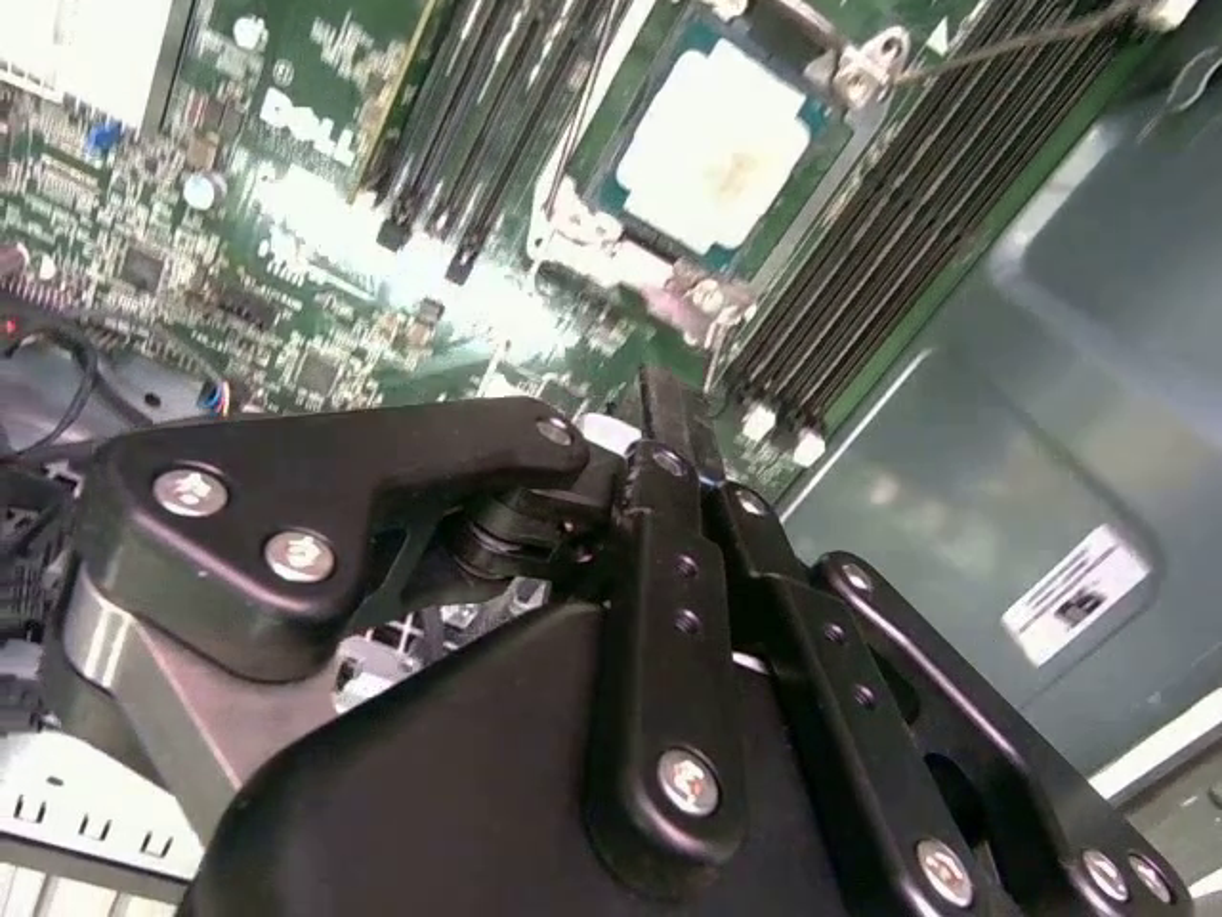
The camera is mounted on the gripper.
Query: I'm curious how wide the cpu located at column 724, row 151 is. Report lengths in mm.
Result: About 44 mm across.
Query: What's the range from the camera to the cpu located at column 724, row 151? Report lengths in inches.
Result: Roughly 8.2 in.
